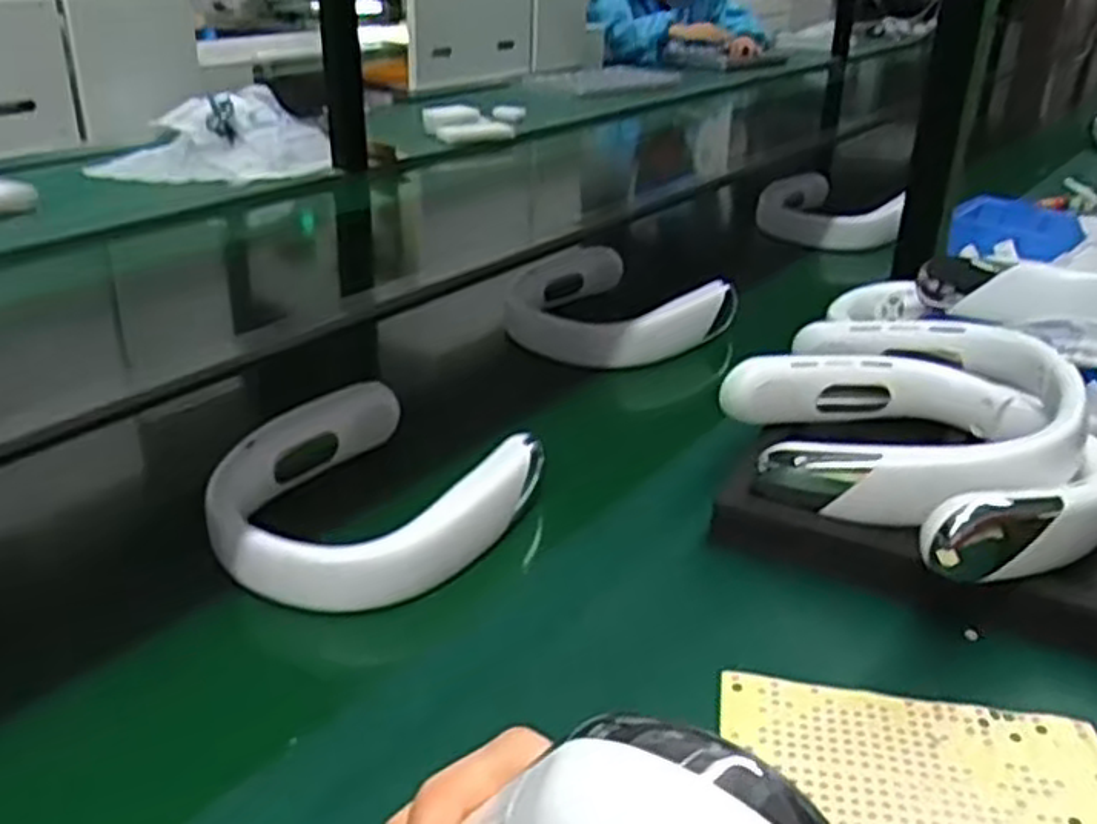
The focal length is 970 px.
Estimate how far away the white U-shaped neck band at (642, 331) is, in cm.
98.0
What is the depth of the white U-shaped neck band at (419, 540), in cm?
64.5
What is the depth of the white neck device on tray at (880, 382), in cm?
65.5
